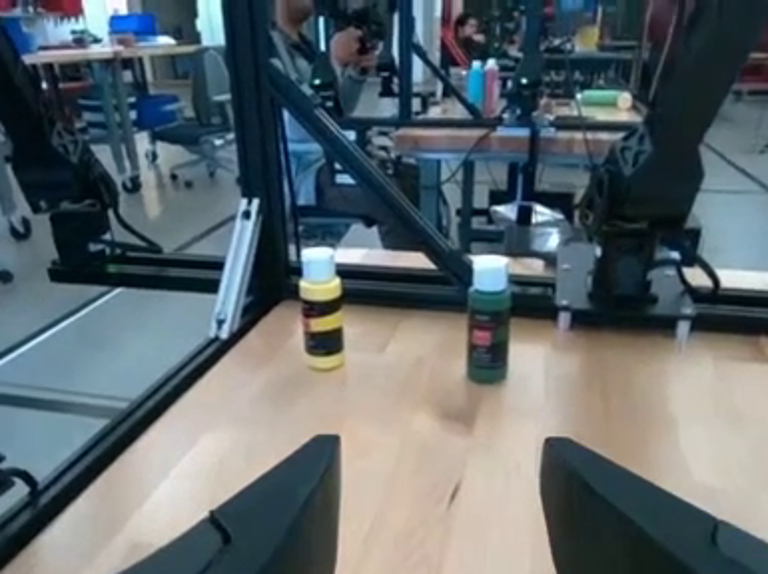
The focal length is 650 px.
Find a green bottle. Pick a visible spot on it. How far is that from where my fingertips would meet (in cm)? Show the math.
Where the fingertips would meet: pixel (451, 464), depth ~ 10.9 cm
Green bottle: pixel (491, 266), depth ~ 49.4 cm
Forward = object depth - fingertip depth = 49.4 - 10.9 = 38.5 cm
Right of the fingertips ~ 6.8 cm
Down from the fingertips ~ -8.5 cm
Distance = sqrt(forward**2 + right**2 + down**2) = sqrt(38.5**2 + 6.8**2 + (-8.5)**2) = 40.0 cm
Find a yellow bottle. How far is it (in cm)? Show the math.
Position in the image: (322, 286)
Edge pixels: (317, 247), (326, 370)
Size in the image = sqrt((326 - 317)**2 + (370 - 247)**2) = 123 px
Real size ~ 10.3 cm
Distance from the camera = focal length * real size / size in the image = 650 * 10.3 / 123 = 54.4 cm
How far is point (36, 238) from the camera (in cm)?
378.9
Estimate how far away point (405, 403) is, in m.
0.50
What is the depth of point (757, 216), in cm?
409.2
